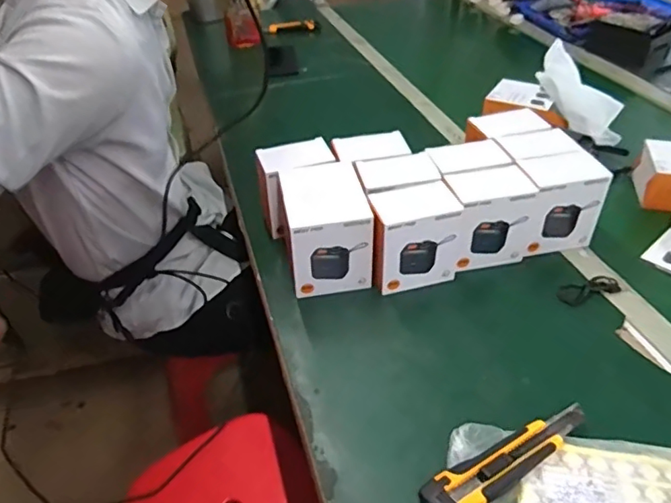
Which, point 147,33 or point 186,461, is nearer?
point 147,33

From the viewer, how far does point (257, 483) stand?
0.784 meters

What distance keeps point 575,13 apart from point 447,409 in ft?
4.055

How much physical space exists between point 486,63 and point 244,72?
2.642 ft

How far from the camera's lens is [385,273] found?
0.656m

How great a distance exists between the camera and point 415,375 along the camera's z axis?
0.584 metres

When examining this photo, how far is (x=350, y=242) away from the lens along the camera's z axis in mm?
637

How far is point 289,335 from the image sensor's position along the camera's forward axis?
2.099 ft

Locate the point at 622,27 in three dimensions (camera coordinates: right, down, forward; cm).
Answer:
(64.6, -50.5, 123.3)

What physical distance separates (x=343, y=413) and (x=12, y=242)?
0.973m

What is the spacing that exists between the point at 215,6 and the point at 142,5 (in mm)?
1028

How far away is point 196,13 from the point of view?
165.4cm

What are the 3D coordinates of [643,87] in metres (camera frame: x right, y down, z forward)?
(0.674, -0.361, 1.204)

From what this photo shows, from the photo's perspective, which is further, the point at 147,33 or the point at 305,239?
the point at 147,33

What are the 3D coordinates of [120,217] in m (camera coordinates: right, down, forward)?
(-0.328, -0.052, 0.806)

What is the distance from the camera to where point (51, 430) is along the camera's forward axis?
1.463 m

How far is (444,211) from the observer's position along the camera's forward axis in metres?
0.626

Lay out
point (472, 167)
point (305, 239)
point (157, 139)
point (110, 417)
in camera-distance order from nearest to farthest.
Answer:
point (305, 239)
point (472, 167)
point (157, 139)
point (110, 417)

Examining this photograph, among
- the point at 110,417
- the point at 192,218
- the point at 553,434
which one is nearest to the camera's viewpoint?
the point at 553,434

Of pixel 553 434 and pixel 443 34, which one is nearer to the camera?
pixel 553 434

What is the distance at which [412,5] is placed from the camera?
6.514ft

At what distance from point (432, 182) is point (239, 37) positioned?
991 millimetres

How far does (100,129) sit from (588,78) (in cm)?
113.3
